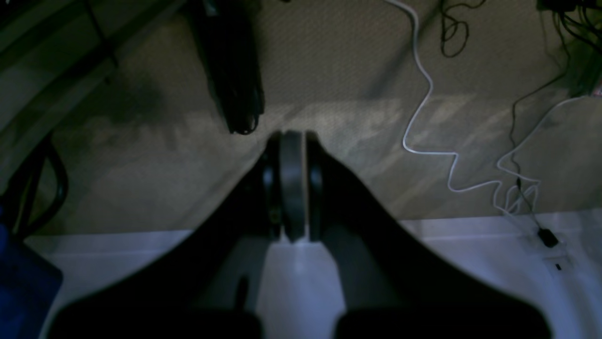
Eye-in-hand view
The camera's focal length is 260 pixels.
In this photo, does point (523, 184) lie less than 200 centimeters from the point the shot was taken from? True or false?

true

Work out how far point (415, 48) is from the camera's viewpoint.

Roughly 62.1 centimeters from the viewpoint.

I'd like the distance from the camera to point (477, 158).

Roughly 91.7 centimeters from the viewpoint.

